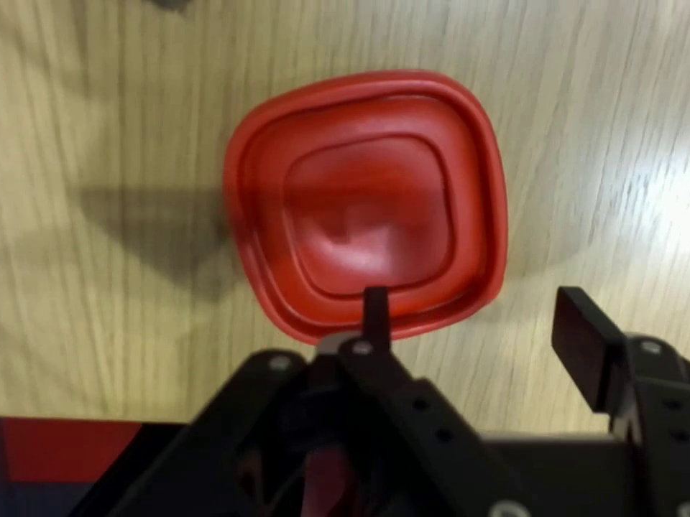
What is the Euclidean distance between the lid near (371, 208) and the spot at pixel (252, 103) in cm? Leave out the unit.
6.3
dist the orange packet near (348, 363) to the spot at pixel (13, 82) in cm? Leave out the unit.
Not found.
